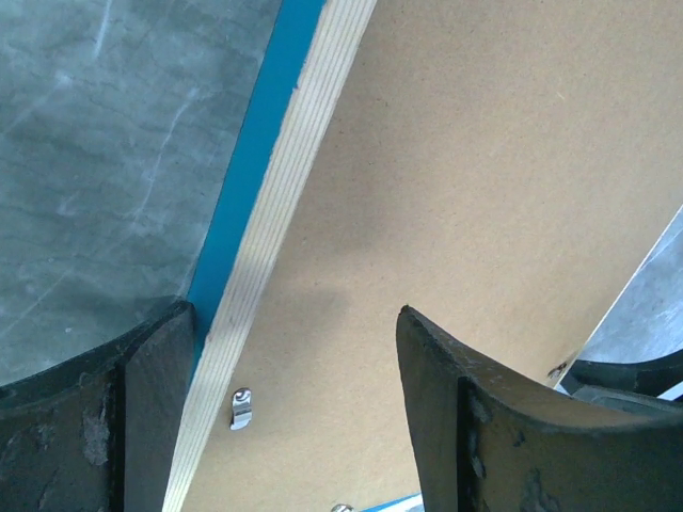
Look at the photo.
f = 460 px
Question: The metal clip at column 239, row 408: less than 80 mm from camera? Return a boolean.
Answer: False

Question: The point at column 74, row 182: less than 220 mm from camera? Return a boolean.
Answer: True

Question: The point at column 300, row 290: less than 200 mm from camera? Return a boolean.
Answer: True

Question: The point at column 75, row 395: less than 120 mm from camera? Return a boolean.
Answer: True

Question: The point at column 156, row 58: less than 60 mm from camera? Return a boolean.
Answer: False

